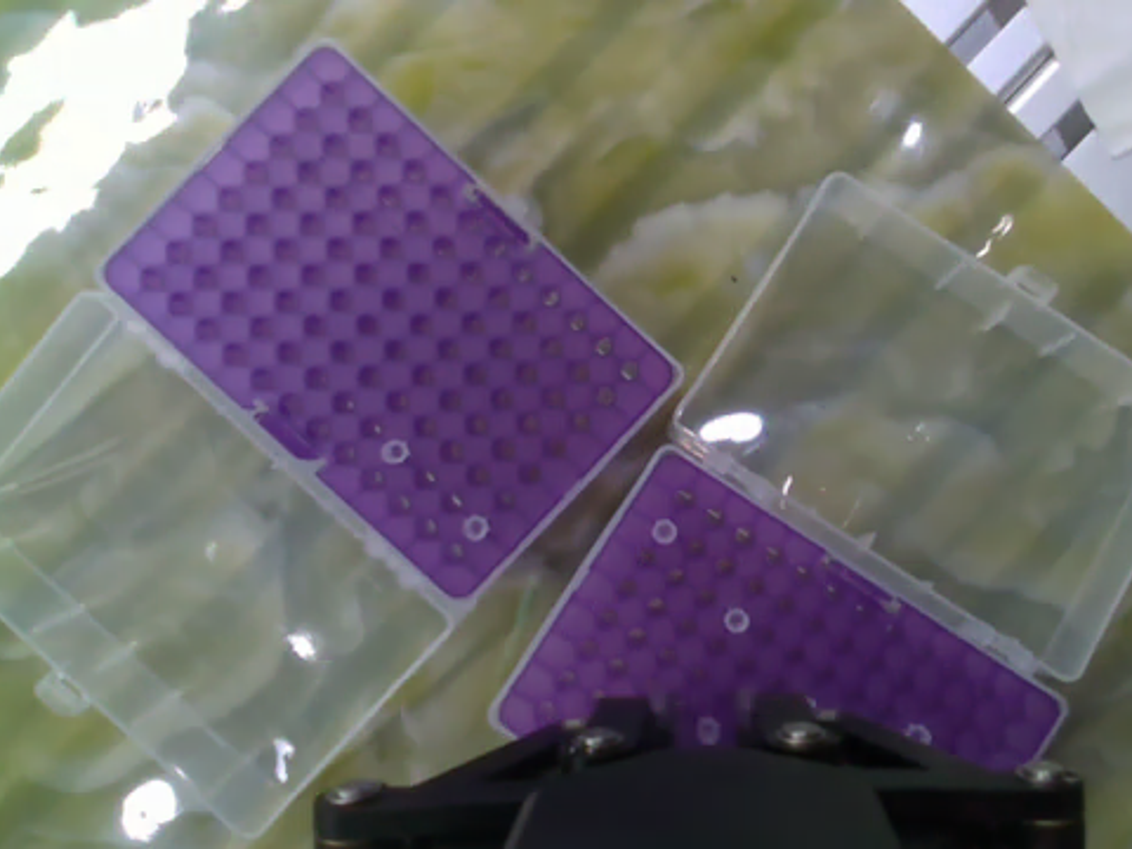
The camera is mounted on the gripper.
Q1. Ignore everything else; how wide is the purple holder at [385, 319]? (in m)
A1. 0.079

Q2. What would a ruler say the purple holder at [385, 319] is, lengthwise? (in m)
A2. 0.121

